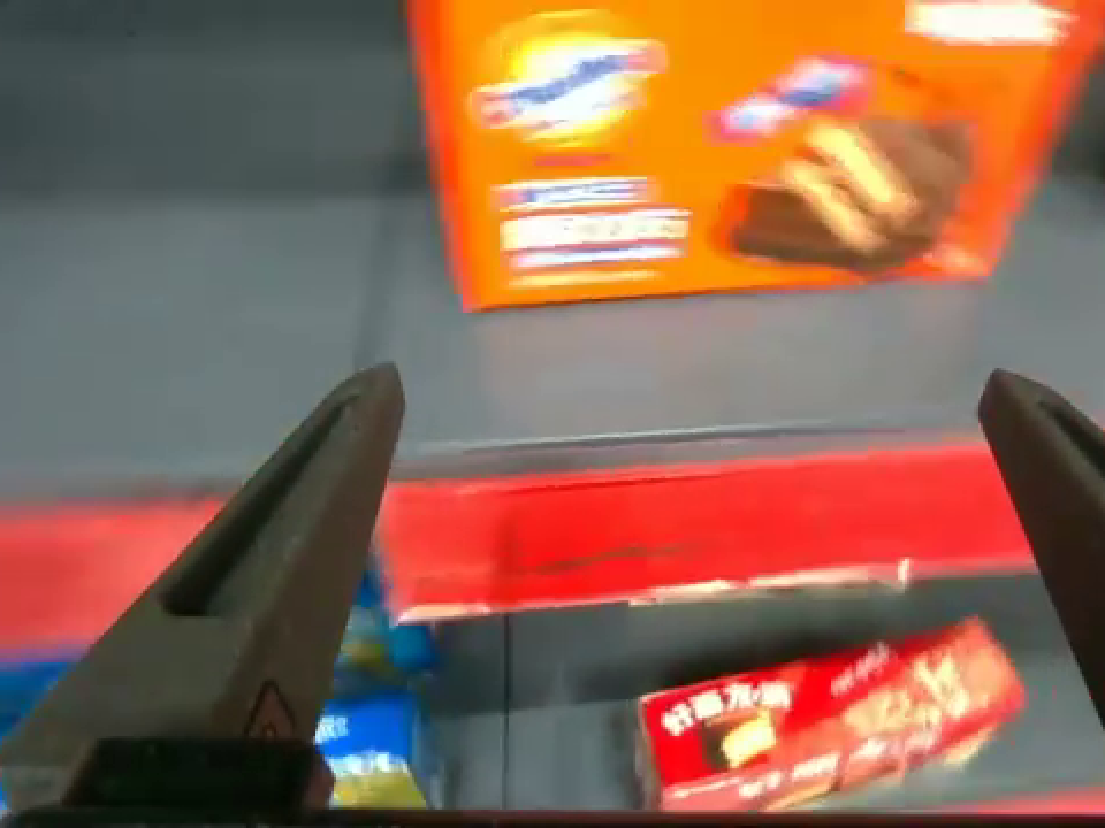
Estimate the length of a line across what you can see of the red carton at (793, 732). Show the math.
True size ≈ 23.4 cm
Edge pixels: (643, 768), (1017, 681)
Size in pixels = √((1017 − 643)² + (768 − 681)²) = 384 px
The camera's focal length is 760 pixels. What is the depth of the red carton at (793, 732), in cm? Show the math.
Distance from the camera = focal length × true size / size in pixels = 760 × 23.4 / 384 = 46.3 cm
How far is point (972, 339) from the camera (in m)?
0.24
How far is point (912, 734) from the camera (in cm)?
44.5
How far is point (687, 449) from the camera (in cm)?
20.9
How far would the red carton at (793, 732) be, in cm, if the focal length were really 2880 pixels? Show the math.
Distance from the camera = focal length × true size / size in pixels = 2880 × 23.4 / 384 = 175.5 cm
